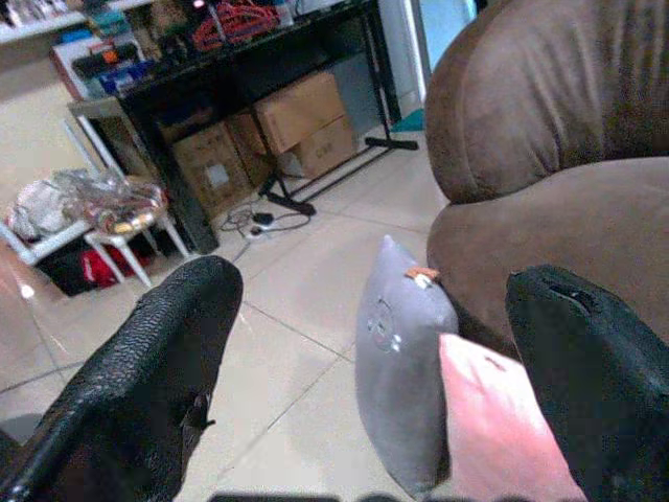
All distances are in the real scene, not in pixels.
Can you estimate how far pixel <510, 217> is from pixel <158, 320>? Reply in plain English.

The estimated distance from pixel <510, 217> to pixel <158, 320> is 69.6 cm.

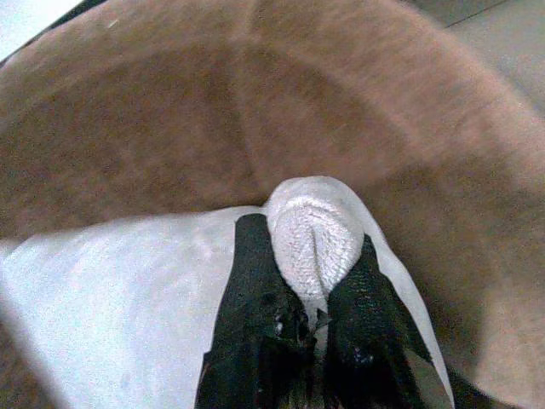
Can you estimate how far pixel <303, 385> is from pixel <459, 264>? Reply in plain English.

The estimated distance from pixel <303, 385> to pixel <459, 264> is 20.0 cm.

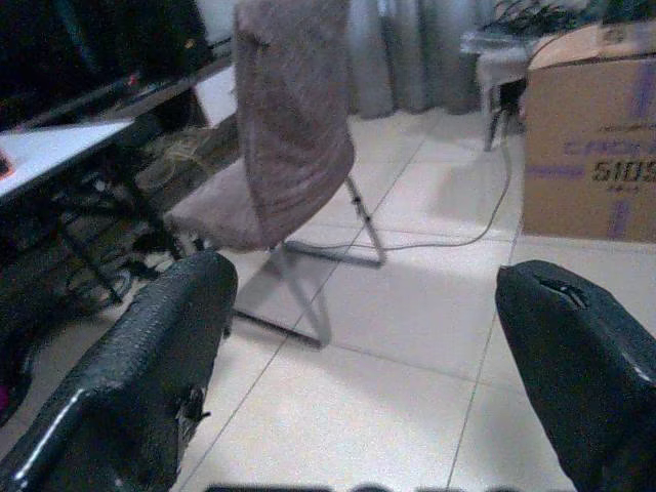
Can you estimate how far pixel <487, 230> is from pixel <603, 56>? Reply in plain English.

The estimated distance from pixel <487, 230> to pixel <603, 56> is 55.6 cm.

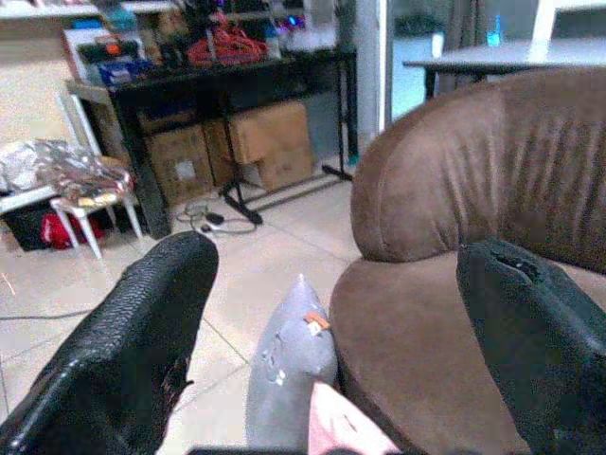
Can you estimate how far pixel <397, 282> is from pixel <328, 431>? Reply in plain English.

The estimated distance from pixel <397, 282> to pixel <328, 431> is 30.7 cm.

